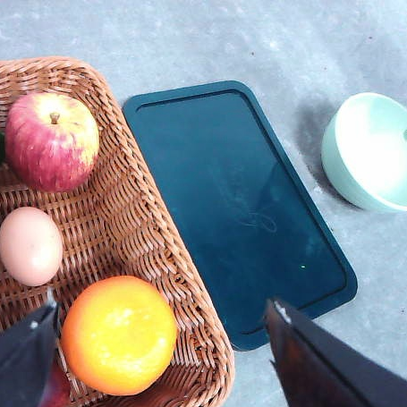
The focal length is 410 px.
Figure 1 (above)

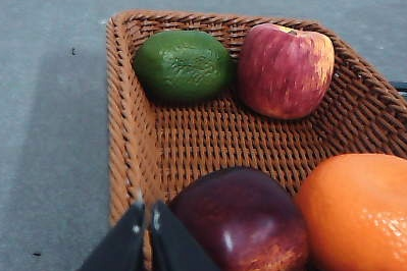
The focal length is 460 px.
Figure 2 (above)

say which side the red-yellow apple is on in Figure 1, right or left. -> left
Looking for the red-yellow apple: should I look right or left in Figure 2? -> right
